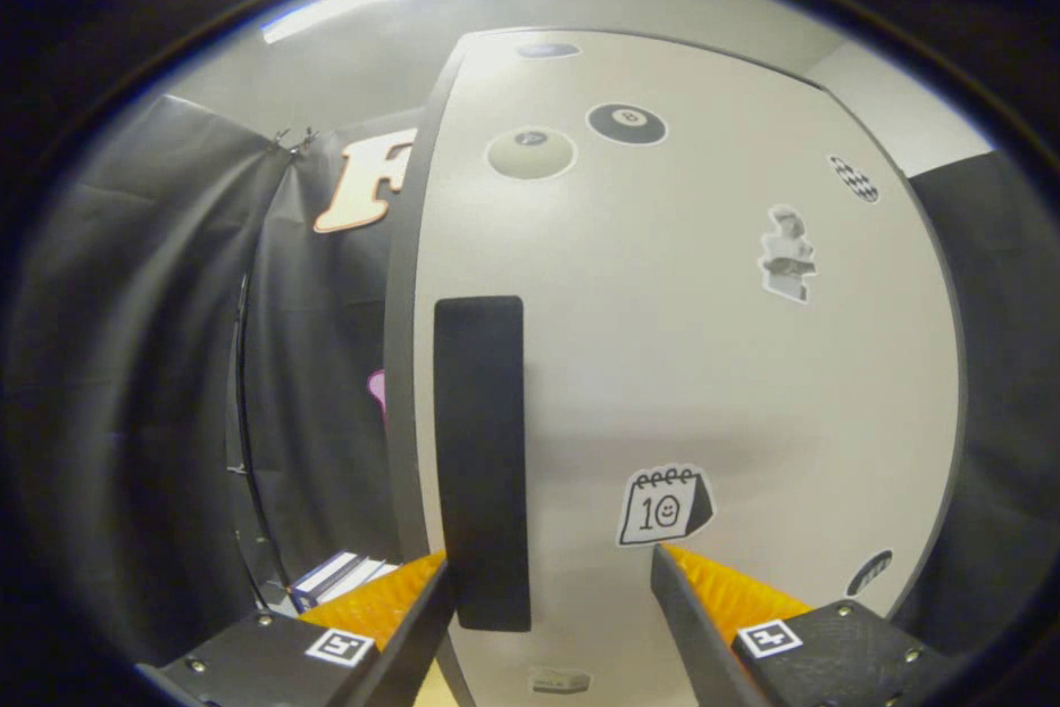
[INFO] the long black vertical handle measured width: 0.03 m
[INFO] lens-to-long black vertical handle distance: 0.11 m
